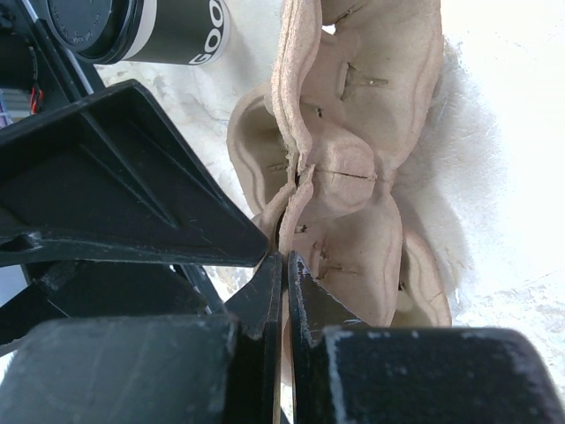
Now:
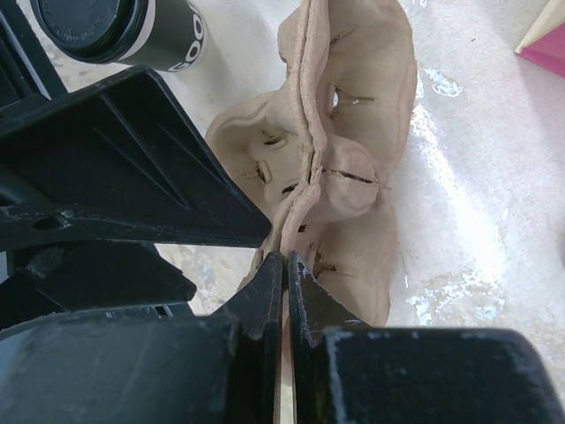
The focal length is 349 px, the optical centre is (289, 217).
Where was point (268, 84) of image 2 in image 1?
hidden
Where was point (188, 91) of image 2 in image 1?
[214, 84]
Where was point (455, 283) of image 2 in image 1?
[521, 301]
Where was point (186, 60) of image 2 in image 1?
[206, 51]
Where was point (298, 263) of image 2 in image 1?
on the gripper
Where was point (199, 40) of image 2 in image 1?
[219, 27]
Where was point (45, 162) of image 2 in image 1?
moved
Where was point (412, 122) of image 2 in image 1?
[464, 103]
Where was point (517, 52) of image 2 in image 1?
out of view
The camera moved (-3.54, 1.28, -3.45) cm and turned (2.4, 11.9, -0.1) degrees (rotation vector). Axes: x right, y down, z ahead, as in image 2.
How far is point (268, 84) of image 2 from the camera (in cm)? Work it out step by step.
Same point in image 1: hidden, so can't triangulate
Depth by eye ~ 31.7 cm
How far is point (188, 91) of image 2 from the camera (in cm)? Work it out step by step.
Same point in image 1: (214, 84)
Lens distortion: small
With the camera's turn undone = (214, 84) rotated by (-2.4, -11.9, 0.1) degrees = (136, 92)
Disparity in x = 136 - 188 = -52 px
Pixels from centre = 136 - 289 = -153 px
Depth = (focal length * move right - pixels from centre * move ahead) / disparity = (349 * (-3.54) - (-153) * (-3.45)) / (-52) = (-1235.46 - 527.85) / (-52) = -1763.31 / (-52) = 33.9 cm
